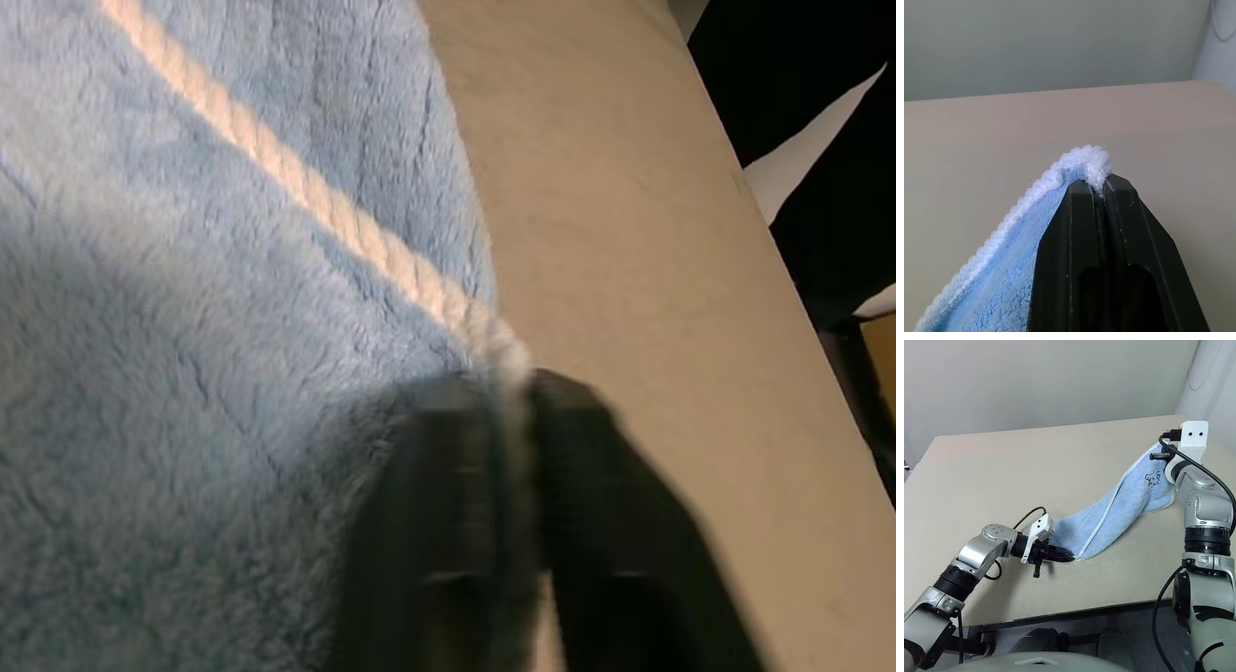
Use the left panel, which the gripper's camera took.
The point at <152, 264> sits 9.1 centimetres from the camera.
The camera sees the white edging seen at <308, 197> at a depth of 10.6 centimetres.
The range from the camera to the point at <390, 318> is 9.9 centimetres.
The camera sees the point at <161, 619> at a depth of 7.1 centimetres.
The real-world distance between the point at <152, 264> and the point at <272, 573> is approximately 5.1 centimetres.
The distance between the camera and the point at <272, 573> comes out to 7.5 centimetres.
